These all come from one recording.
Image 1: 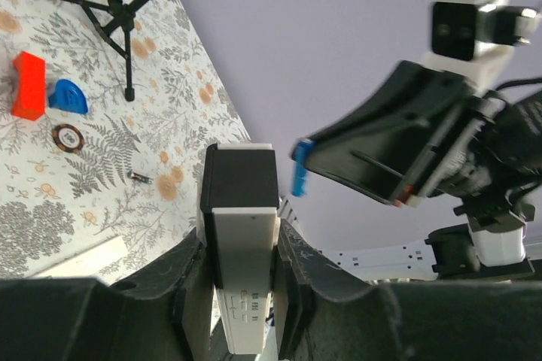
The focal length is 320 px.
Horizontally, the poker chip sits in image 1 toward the left.
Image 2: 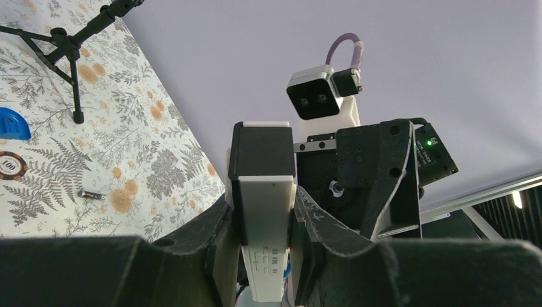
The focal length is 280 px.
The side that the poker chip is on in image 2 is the left.
